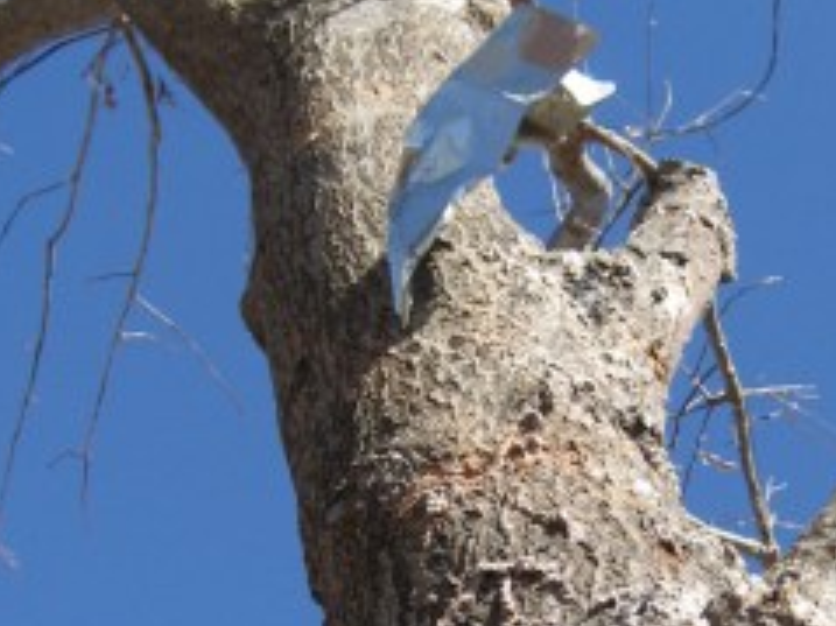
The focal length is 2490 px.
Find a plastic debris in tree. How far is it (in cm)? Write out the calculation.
Position in the image: (487, 124)
Opposite edges: (390, 267), (575, 22)
Size in pixels = √((575 − 390)² + (267 − 22)²) = 307 px
Actual size ≈ 39.1 cm
Depth = focal length × actual size ÷ size in pixels = 2490 × 39.1 ÷ 307 = 317.1 cm
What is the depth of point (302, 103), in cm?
352.0
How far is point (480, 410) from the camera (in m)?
2.98
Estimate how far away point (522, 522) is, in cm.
283.8
